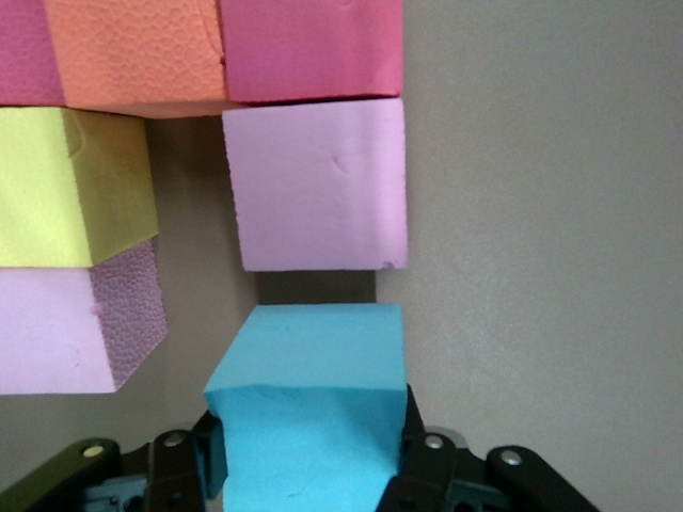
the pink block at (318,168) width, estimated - 2.4 inches.
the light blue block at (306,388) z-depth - 4.8 inches.
